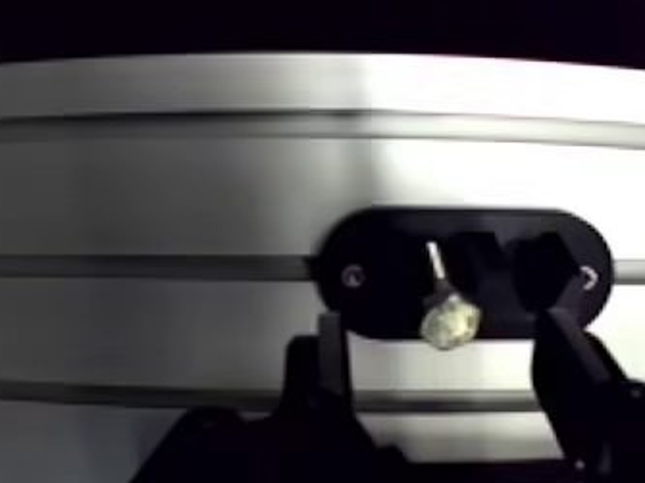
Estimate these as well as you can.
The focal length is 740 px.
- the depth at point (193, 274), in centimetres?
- 26.0 centimetres.
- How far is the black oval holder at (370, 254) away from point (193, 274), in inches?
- 2.5 inches.
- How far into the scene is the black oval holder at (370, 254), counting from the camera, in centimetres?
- 24.5 centimetres.
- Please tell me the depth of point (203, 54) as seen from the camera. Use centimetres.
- 24.2 centimetres.
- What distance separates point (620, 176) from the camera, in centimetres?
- 24.9 centimetres.
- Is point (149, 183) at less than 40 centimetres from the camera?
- Yes.
